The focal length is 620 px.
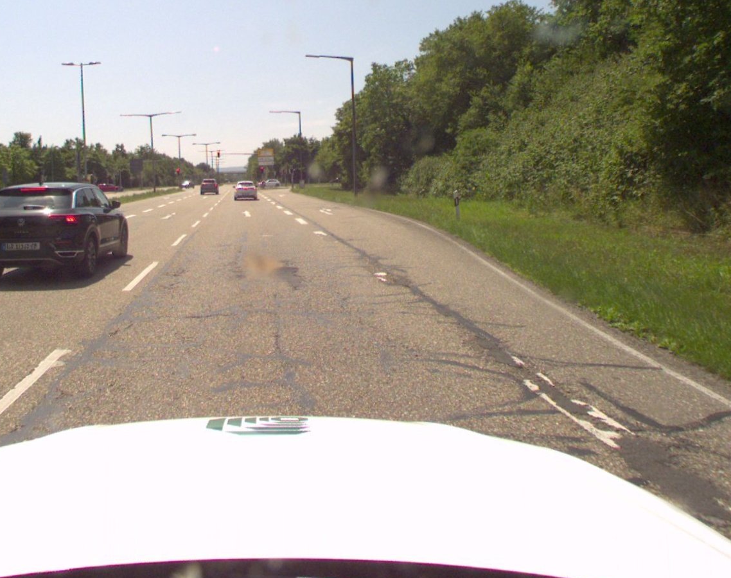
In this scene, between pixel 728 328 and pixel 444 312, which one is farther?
pixel 444 312

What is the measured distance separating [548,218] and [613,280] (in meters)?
13.4

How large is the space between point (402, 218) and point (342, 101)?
4954cm

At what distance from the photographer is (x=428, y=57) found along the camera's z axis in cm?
4889

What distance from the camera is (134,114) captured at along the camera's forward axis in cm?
6328

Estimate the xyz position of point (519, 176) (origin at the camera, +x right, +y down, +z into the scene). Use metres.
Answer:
(5.67, -4.38, 25.20)

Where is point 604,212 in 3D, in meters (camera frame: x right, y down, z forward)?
(6.42, -2.22, 18.83)

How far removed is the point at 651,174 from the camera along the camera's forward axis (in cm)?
1700

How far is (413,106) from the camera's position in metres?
46.7

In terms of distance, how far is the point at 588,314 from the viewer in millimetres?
7410

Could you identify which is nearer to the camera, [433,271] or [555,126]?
[433,271]

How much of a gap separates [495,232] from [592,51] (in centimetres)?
2212

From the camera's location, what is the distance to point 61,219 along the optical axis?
8.36 metres

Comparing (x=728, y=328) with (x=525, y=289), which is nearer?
(x=728, y=328)

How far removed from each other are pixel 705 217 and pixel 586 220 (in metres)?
5.06

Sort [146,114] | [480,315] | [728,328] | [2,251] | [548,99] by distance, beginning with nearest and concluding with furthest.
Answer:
1. [728,328]
2. [480,315]
3. [2,251]
4. [548,99]
5. [146,114]

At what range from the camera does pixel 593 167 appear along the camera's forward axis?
20.7 meters

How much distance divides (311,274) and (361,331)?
3.55 metres

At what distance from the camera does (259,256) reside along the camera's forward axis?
1188cm

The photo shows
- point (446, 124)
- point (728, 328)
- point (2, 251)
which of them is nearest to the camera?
point (728, 328)

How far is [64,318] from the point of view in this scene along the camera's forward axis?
650cm

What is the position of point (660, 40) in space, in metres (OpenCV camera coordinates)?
(5.77, -4.98, 13.19)

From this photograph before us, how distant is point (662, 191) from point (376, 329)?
13.1m
